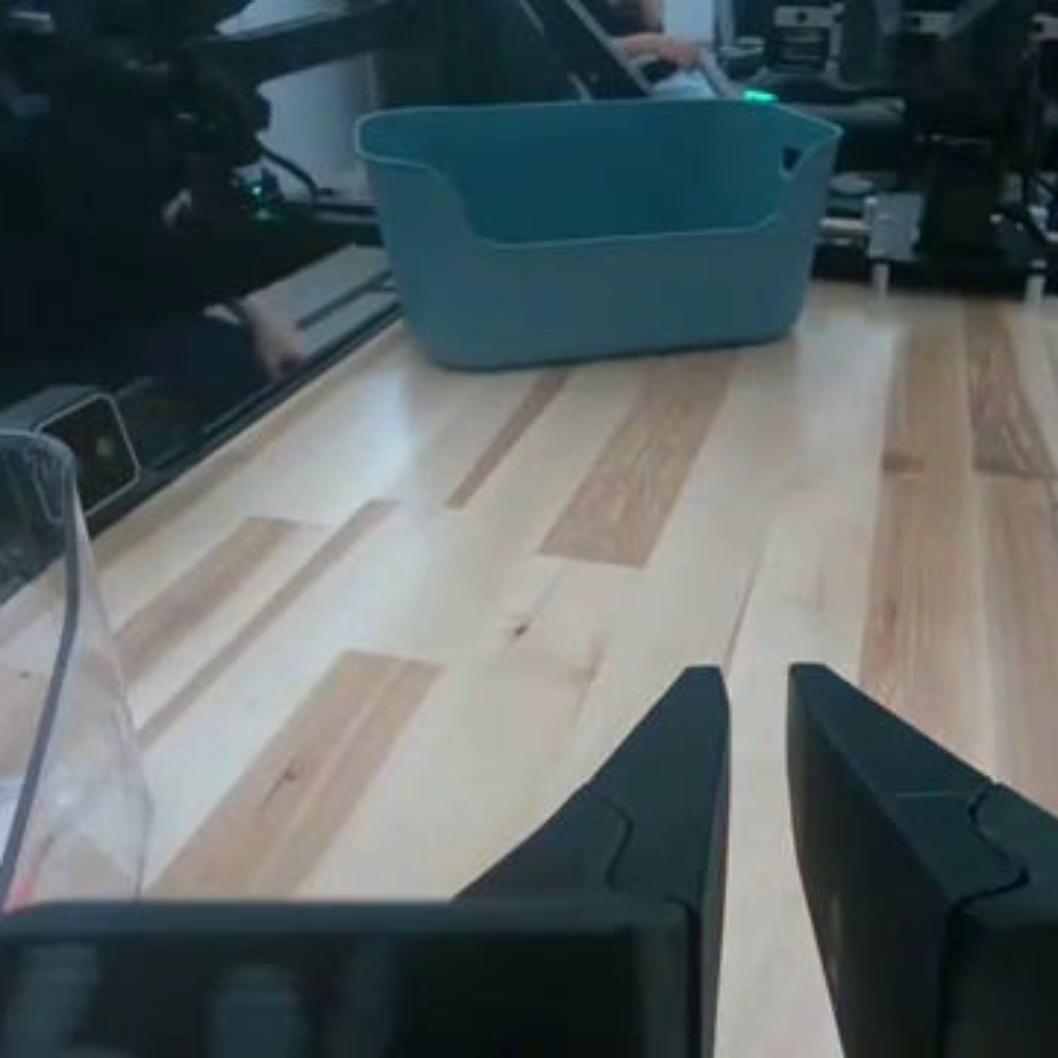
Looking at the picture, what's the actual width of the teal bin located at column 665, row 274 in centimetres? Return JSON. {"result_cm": 24.5}
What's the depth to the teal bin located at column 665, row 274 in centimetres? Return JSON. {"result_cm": 54.0}
